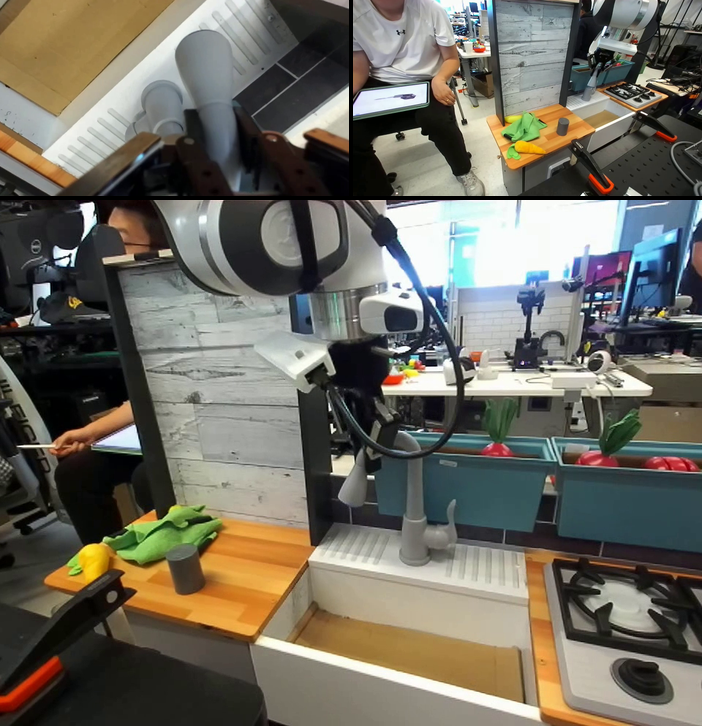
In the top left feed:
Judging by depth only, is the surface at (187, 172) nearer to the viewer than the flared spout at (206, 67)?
Yes.
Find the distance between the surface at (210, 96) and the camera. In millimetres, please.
169 mm, roughly.
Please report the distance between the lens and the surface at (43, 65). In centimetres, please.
40.4 cm or so.
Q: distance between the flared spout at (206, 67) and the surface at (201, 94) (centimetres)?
Looks like 1.7 cm.
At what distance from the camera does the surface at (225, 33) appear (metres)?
Approximately 0.329 m.
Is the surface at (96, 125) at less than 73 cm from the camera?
Yes.
